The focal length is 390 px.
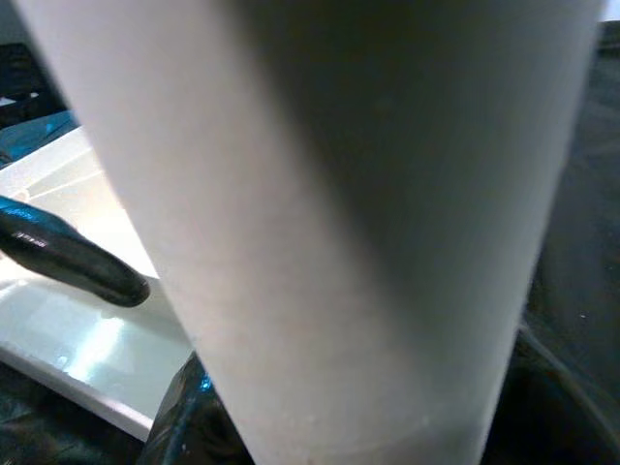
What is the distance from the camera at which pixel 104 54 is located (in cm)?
4.4

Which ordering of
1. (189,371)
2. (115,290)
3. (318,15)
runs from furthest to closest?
(115,290) > (189,371) > (318,15)

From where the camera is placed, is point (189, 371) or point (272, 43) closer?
point (272, 43)

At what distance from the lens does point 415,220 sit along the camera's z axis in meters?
0.047

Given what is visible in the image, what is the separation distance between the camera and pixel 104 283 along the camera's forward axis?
0.495ft

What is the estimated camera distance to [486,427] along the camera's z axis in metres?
0.062

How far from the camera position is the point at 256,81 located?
4.0 cm

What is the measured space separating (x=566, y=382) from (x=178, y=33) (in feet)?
0.231

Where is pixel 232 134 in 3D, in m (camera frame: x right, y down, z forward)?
(-0.009, -0.010, 0.043)

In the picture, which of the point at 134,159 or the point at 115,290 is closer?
the point at 134,159

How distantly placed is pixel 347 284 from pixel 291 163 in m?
0.017

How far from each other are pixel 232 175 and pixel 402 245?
2.2cm

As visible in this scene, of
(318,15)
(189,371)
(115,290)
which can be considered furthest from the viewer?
(115,290)

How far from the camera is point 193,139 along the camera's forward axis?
45 millimetres

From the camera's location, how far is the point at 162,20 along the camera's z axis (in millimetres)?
40

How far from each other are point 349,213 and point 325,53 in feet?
0.056

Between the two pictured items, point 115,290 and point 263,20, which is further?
point 115,290

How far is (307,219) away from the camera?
45mm

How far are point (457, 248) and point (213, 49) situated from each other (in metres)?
0.038

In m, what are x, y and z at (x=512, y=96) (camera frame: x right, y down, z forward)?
(0.023, -0.015, 0.045)

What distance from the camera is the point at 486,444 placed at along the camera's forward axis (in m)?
0.062

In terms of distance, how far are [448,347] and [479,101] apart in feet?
0.111

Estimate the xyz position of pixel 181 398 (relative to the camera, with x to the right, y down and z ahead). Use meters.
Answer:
(-0.021, 0.027, 0.063)
